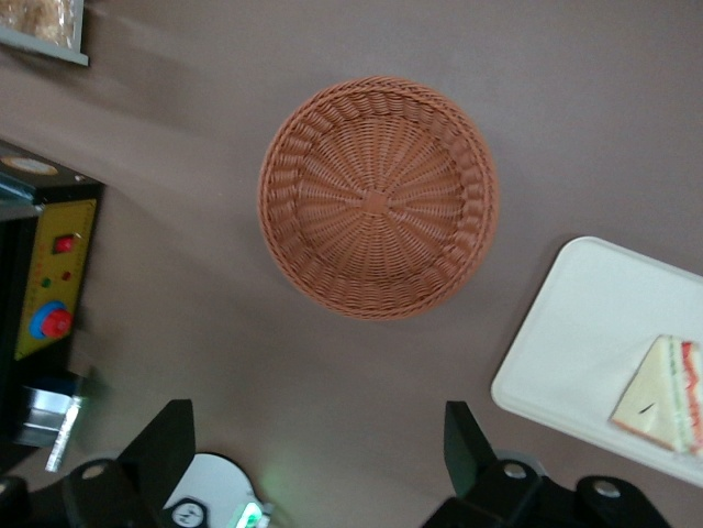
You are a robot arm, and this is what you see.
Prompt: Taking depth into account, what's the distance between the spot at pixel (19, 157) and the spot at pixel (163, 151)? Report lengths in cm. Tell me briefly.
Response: Best guess: 19.3 centimetres.

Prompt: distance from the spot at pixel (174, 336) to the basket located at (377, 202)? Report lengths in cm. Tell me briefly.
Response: 38.4 centimetres or so.

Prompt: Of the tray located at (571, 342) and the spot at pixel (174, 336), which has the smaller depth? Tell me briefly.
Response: The tray located at (571, 342), I think.

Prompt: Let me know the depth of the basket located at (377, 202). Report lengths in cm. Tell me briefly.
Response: Estimated at 55.7 centimetres.

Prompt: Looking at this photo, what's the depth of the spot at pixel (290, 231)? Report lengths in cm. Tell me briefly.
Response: Roughly 57.4 centimetres from the viewpoint.

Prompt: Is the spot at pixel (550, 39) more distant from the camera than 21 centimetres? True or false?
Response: True.

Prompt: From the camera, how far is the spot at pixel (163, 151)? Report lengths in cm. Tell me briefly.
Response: It's 59.7 centimetres away.

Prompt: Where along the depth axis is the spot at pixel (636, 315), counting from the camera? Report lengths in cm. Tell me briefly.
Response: That's 55.9 centimetres.

